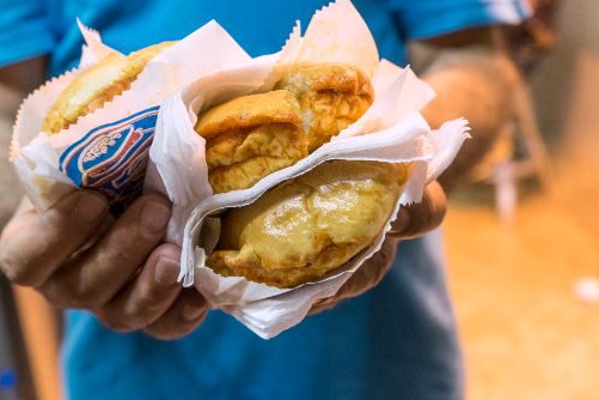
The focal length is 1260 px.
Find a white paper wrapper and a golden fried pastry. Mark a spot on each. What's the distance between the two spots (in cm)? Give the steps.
White paper wrapper: at (352, 144), depth ~ 50.2 cm
Golden fried pastry: at (307, 223), depth ~ 50.7 cm
Difference across the image ~ 3.6 cm
Depth difference = 50.7 - 50.2 = 0.5 cm
Straight-line distance = sqrt(difference across the image**2 + depth difference**2) = sqrt(3.6**2 + 0.5**2) = 3.6 cm
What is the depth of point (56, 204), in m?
0.544
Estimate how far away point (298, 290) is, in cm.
52.2
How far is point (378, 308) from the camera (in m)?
0.703
